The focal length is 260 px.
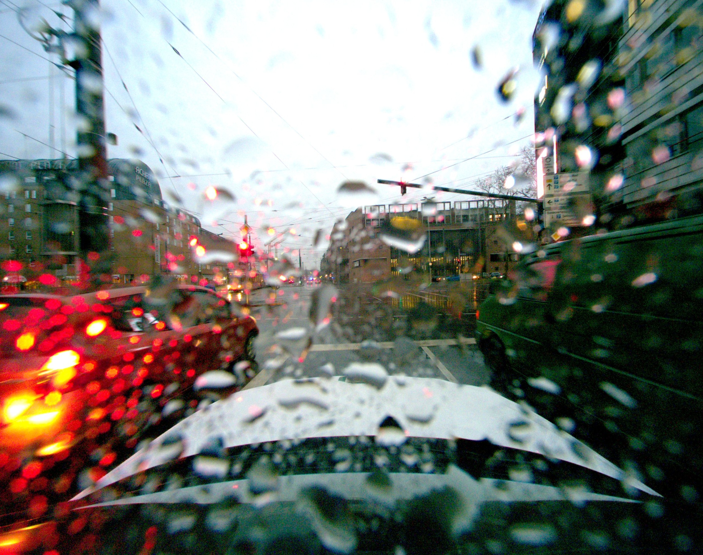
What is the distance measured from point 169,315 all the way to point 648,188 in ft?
59.7

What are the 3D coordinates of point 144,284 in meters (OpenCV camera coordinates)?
(-2.29, 0.10, 2.84)

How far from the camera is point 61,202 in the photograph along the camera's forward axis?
4733mm

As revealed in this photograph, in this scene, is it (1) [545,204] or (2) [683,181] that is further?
(1) [545,204]

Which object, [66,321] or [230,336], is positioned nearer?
[66,321]

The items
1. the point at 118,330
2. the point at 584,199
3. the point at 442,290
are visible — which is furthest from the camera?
the point at 442,290

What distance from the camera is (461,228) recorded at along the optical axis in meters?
67.1

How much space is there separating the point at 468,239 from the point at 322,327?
45839 mm

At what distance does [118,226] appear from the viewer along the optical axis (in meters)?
5.38

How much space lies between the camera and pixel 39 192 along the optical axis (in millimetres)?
4680

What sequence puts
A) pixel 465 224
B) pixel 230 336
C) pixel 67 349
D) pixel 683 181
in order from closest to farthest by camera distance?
pixel 67 349, pixel 230 336, pixel 683 181, pixel 465 224

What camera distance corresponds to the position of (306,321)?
903 centimetres

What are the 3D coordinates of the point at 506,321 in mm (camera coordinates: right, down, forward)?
(1892, 566, 3320)

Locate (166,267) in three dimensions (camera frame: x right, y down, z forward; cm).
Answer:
(-4210, -186, 5825)

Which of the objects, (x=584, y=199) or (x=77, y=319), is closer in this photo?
(x=77, y=319)

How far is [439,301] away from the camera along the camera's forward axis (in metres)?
43.3

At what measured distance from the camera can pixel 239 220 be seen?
1238 centimetres

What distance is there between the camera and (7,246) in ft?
176

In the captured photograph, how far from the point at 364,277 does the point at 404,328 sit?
2414 inches

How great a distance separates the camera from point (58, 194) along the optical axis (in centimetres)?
478

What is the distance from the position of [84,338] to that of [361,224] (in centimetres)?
6842

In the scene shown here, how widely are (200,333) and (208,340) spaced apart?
348 millimetres

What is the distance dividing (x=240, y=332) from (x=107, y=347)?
215cm
